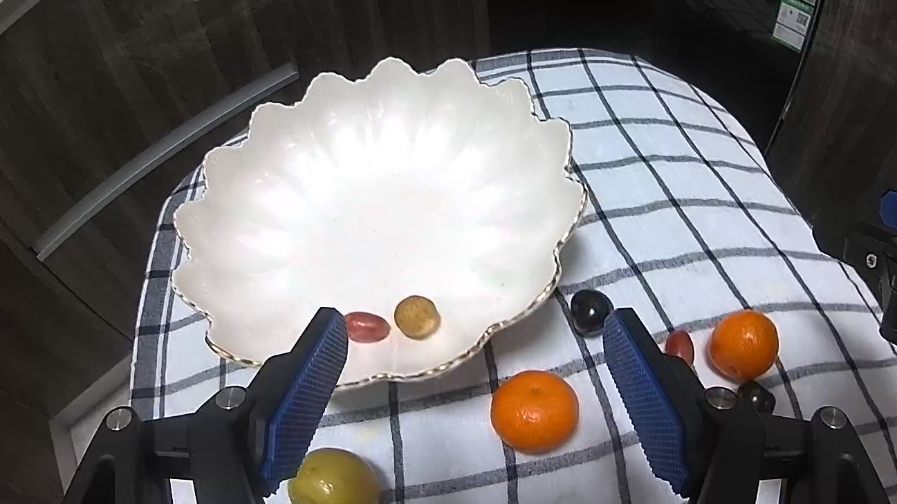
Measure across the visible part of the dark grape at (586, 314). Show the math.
Real span ~ 2.8 cm
Opposite edges: (576, 331), (600, 291)
Span in the image = sqrt((600 - 576)**2 + (331 - 291)**2) = 47 px
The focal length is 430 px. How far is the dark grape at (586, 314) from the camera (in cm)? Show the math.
Depth = focal length * real span / span in the image = 430 * 2.8 / 47 = 25.6 cm
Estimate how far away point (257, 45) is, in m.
0.58
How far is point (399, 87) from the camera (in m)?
0.36
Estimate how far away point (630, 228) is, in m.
0.30
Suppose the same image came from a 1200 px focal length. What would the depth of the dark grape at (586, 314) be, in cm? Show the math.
Depth = focal length * real span / span in the image = 1200 * 2.8 / 47 = 71.5 cm
